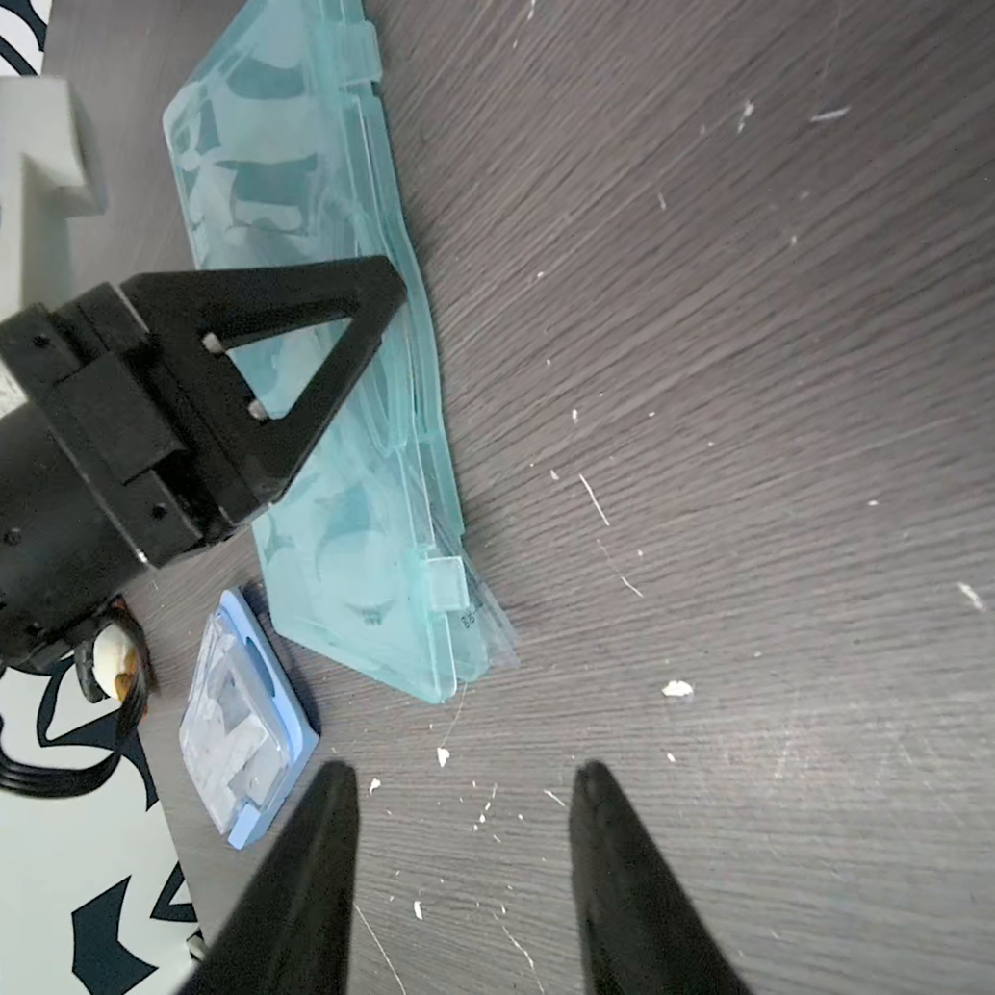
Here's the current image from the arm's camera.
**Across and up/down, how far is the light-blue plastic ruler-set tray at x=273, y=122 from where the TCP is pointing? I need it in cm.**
left by 8.8, up by 7.2

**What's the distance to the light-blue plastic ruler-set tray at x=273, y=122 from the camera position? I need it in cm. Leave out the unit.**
26.5

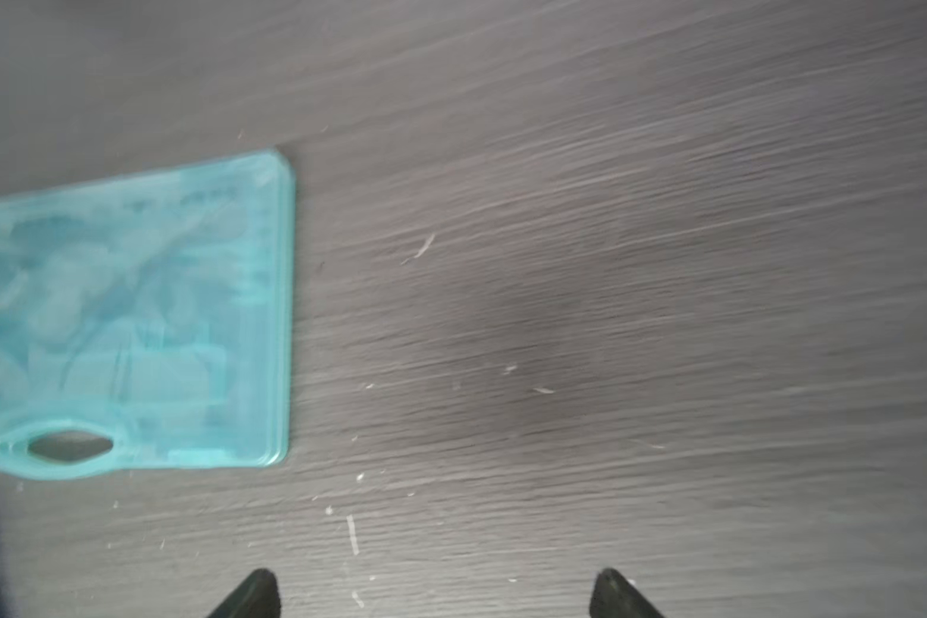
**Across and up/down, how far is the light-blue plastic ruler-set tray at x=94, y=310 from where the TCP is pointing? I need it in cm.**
left by 21.9, up by 0.3

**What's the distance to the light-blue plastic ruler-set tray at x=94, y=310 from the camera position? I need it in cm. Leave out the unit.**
24.7

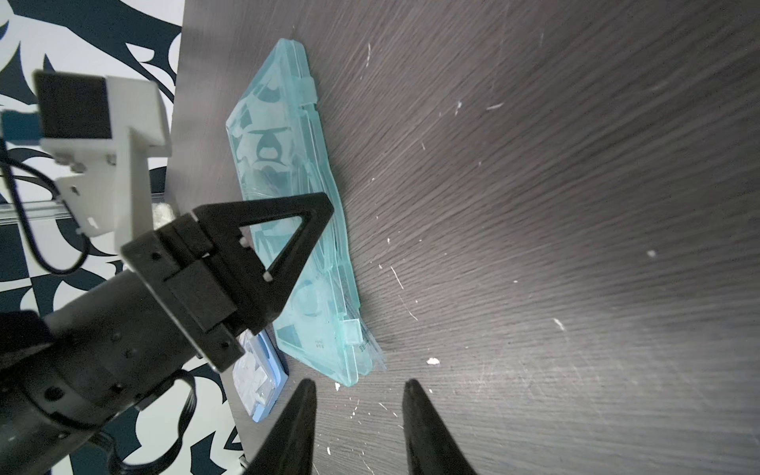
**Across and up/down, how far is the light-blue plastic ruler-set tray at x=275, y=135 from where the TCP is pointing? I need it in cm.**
left by 8.3, up by 5.9

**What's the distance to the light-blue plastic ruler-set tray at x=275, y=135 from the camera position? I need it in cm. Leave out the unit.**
23.7

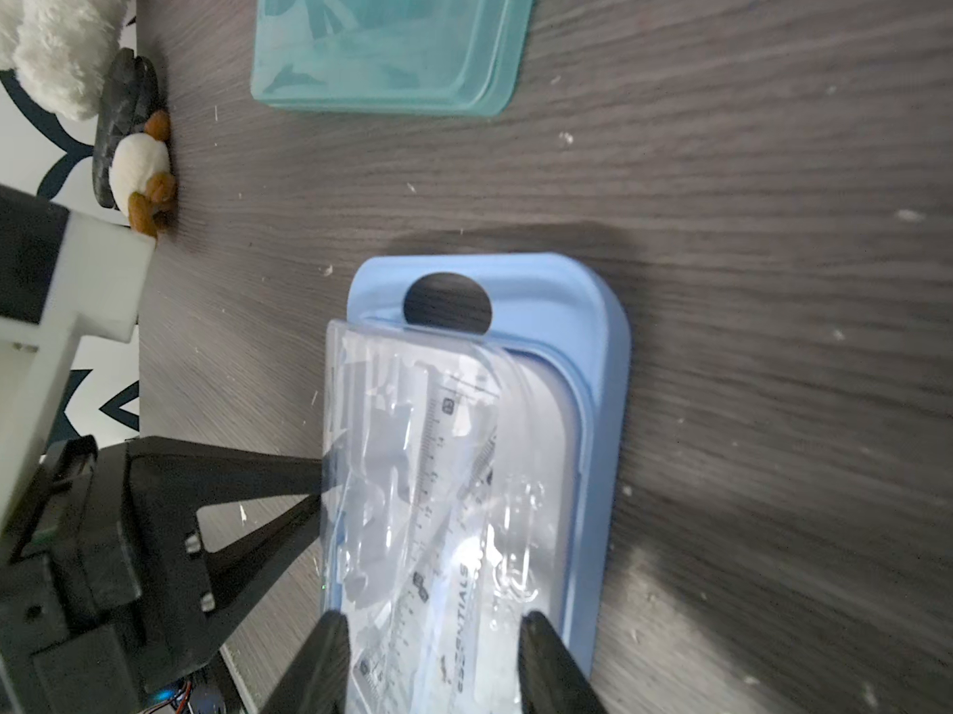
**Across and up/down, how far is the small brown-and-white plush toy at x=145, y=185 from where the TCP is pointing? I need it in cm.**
left by 25.0, up by 5.0

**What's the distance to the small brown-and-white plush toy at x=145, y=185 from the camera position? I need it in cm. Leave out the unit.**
37.3

